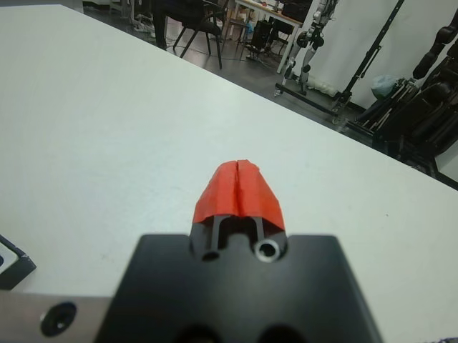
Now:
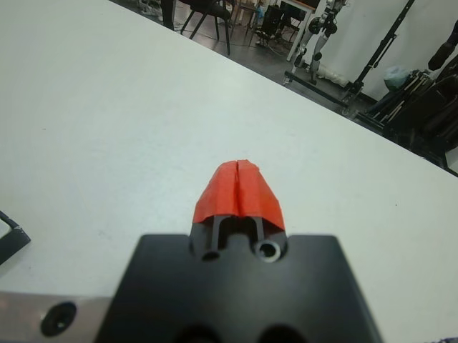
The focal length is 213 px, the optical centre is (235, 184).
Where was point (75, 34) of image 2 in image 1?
[72, 58]
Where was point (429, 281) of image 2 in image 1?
[421, 289]
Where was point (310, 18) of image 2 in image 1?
[297, 32]
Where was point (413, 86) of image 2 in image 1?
[399, 94]
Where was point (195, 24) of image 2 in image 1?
[186, 40]
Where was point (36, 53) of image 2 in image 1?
[33, 78]
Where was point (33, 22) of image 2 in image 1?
[29, 46]
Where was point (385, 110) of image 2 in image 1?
[374, 118]
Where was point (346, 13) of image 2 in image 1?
[332, 27]
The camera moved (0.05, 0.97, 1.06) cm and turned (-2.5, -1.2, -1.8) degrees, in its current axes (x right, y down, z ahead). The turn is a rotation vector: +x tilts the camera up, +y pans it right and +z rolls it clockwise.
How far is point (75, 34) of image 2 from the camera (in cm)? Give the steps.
Same point in image 1: (72, 58)
Lens distortion: small
Without the rotation = (72, 58) rotated by (2.5, 1.2, 1.8) degrees = (79, 42)
Shift in y = 42 - 34 = 8 px, too small to triangulate
Depth ≈ 40.3 cm
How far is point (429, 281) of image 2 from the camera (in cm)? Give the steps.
Same point in image 1: (421, 289)
Lens distortion: small
Without the rotation = (421, 289) rotated by (2.5, 1.2, 1.8) degrees = (422, 285)
Shift in x = 422 - 429 = -7 px, too small to triangulate
Depth ≈ 23.7 cm
